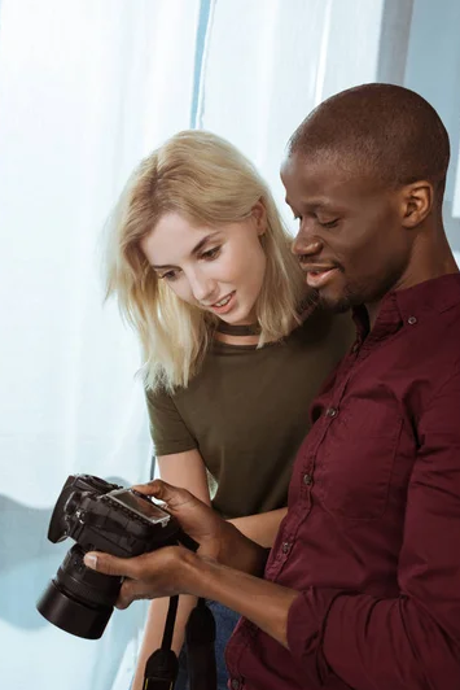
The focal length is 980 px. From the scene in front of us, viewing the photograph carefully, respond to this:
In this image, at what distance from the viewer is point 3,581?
6.04 feet

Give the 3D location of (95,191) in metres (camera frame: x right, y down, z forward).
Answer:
(-0.25, -0.29, 1.82)

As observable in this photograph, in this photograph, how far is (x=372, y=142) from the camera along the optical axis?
0.94 m

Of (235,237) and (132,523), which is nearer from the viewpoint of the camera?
(132,523)

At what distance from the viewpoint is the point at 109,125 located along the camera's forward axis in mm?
1820

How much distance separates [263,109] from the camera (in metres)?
1.92

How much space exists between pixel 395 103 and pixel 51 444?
43.5 inches

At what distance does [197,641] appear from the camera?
1230 millimetres

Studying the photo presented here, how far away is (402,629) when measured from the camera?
837 millimetres

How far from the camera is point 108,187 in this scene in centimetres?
183

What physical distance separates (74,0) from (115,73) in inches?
5.7

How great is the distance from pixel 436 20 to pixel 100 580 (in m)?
1.55

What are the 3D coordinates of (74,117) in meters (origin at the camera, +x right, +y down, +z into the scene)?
(-0.29, -0.42, 1.80)

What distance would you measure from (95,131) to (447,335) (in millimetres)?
1073

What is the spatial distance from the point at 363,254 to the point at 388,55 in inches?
49.3

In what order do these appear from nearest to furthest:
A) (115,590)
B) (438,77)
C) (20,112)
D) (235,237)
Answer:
(115,590) → (235,237) → (20,112) → (438,77)

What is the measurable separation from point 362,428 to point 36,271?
103 cm

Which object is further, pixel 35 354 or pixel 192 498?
pixel 35 354

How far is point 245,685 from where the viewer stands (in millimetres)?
1026

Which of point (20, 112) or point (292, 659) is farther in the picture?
point (20, 112)

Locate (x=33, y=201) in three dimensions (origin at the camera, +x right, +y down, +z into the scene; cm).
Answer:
(-36, -26, 180)

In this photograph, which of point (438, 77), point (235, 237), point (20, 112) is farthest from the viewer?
point (438, 77)

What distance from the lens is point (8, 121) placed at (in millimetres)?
1756
